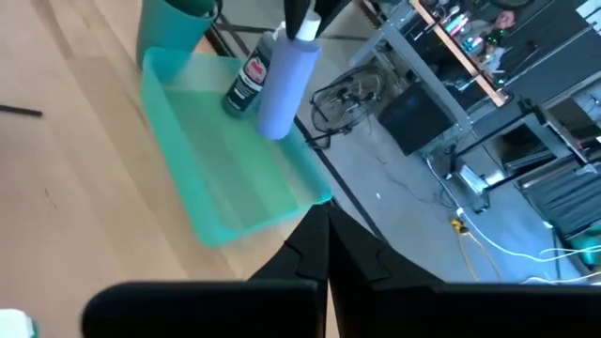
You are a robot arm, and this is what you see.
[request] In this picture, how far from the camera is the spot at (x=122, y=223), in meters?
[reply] 0.31
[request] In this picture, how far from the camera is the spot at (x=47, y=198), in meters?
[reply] 0.28
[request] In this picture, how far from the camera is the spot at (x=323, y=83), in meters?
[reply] 2.57
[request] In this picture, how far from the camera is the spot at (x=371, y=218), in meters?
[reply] 1.97
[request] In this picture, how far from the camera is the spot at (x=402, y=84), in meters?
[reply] 3.15
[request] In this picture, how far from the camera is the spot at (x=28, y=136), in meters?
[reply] 0.30
